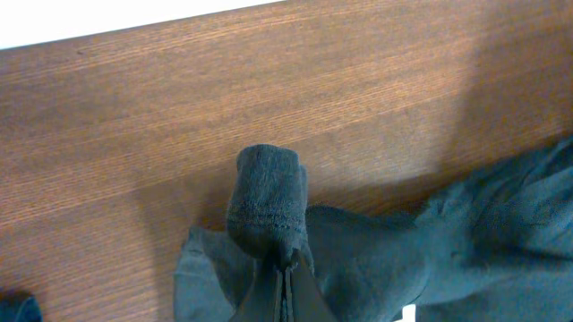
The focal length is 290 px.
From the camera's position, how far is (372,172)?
0.991 feet

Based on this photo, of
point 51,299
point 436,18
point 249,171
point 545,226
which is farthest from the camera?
point 436,18

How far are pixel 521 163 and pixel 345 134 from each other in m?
0.219

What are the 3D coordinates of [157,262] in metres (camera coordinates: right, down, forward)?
(-0.113, 0.087, 0.251)

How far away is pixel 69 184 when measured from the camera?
244 millimetres

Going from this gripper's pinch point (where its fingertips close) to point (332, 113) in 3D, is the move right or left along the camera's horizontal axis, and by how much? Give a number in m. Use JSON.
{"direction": "right", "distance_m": 0.047}

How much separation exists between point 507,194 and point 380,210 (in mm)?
150

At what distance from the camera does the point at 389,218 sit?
11.56 inches

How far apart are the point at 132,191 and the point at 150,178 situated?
1.9 cm

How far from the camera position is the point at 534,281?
11.73 inches

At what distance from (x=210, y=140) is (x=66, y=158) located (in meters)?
0.121

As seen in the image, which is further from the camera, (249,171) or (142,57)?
(142,57)

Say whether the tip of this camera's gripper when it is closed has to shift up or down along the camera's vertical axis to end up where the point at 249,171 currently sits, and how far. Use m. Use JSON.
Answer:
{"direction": "up", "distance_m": 0.030}

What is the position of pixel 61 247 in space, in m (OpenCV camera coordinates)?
(-0.187, 0.071, 0.237)

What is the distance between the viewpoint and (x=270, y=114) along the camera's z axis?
11.33 inches

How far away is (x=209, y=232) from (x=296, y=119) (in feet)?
0.443

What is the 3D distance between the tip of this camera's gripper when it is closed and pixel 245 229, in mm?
18

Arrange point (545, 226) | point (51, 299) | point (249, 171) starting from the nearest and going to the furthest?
point (249, 171) → point (51, 299) → point (545, 226)

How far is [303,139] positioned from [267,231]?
0.199 metres

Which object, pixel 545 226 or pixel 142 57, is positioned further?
pixel 545 226

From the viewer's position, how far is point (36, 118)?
245 mm

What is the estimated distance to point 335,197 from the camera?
0.291 metres

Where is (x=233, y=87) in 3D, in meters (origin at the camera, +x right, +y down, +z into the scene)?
(-0.053, -0.073, 0.283)

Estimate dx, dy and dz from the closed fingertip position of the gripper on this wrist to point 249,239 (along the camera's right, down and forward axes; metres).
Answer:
(-0.012, -0.007, 0.006)

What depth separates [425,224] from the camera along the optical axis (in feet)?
0.952

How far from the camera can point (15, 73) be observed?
0.807 feet

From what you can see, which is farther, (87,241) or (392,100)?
(392,100)
